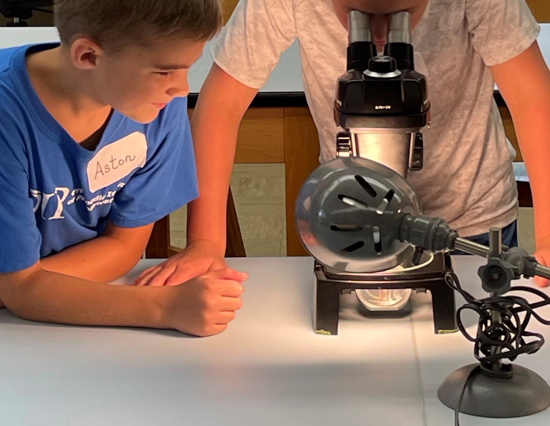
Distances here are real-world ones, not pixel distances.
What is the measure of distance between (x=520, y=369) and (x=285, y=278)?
39 cm

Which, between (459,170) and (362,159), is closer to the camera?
(362,159)

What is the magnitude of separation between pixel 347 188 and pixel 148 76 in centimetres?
37

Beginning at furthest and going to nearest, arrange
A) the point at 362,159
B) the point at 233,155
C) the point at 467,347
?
1. the point at 233,155
2. the point at 467,347
3. the point at 362,159

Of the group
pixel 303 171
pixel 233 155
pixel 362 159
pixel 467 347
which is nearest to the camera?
pixel 362 159

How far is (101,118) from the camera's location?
4.35 ft

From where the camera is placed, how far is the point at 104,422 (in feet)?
3.39

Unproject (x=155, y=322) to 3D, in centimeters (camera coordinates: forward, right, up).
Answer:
(124, -13, -12)

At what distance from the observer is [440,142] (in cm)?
158

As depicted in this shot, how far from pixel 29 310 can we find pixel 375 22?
0.50m

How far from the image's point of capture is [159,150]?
140cm

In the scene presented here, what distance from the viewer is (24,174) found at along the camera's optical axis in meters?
1.24

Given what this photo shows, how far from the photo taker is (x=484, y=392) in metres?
1.05

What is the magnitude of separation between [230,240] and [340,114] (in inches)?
53.3

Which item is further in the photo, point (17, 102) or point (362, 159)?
point (17, 102)

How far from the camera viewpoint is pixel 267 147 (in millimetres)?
2179

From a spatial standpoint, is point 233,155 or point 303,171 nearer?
point 233,155

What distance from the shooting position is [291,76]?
2250 millimetres

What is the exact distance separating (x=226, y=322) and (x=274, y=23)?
17.8 inches

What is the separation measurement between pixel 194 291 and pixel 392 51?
13.7 inches

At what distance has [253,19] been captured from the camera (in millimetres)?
1481

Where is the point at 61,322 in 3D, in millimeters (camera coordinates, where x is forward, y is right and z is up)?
(1267, -242, -124)

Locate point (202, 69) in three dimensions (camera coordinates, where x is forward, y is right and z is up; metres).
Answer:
(2.30, -0.15, 0.30)
